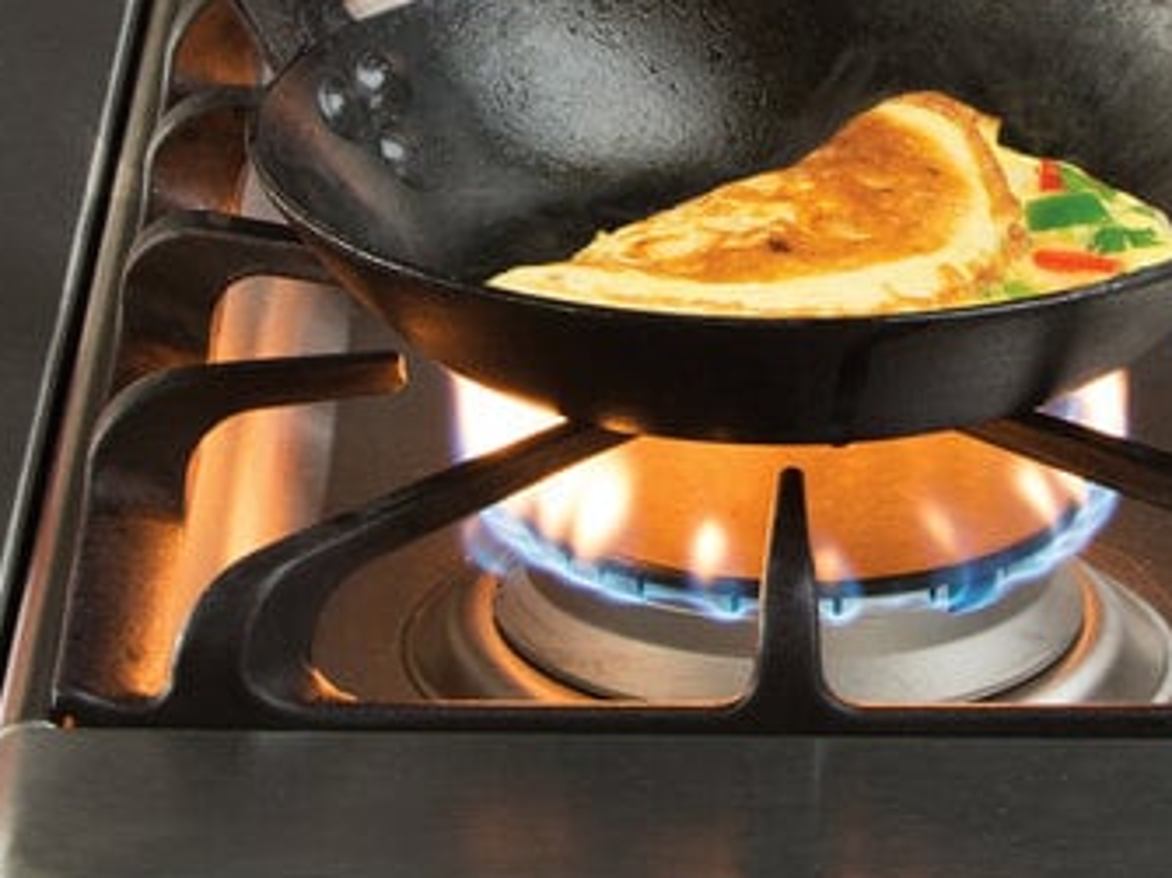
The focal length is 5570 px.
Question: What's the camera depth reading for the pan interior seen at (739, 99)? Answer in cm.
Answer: 116.1 cm

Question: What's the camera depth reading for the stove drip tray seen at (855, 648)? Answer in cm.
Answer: 102.0 cm

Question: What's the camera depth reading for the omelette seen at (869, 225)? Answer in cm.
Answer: 106.9 cm

